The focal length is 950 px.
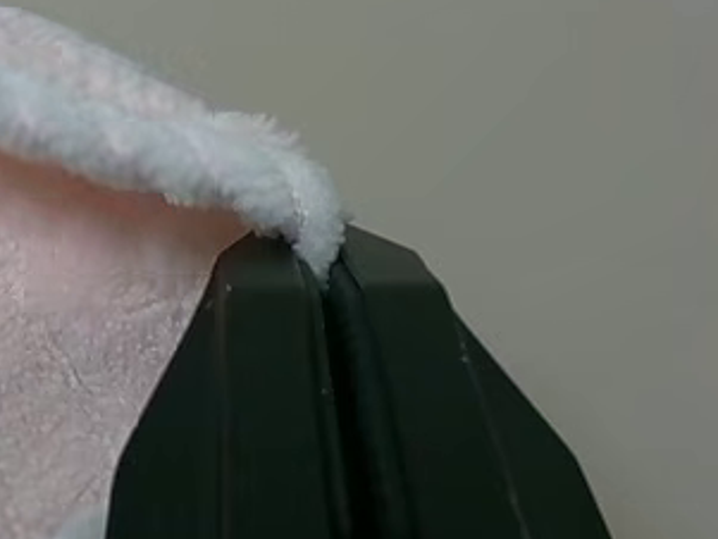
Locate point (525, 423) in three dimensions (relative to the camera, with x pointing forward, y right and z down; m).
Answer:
(0.073, 0.012, 0.011)

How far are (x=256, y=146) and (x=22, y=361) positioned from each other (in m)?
0.036

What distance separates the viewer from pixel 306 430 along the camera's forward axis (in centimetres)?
6.7

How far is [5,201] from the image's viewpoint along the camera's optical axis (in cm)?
10.0

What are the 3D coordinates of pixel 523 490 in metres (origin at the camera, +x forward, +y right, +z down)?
(0.068, 0.011, 0.015)

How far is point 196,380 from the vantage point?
0.071 meters

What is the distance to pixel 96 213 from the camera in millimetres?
98

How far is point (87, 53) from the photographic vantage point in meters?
0.096

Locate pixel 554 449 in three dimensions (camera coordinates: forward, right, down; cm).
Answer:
(7.2, 1.3, 1.3)

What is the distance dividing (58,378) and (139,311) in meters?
0.012

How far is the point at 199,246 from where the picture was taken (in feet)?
0.319

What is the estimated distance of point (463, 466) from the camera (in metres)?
0.068

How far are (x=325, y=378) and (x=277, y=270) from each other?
1.3cm

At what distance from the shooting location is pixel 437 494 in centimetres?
6.5

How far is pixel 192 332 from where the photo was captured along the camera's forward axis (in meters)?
0.076
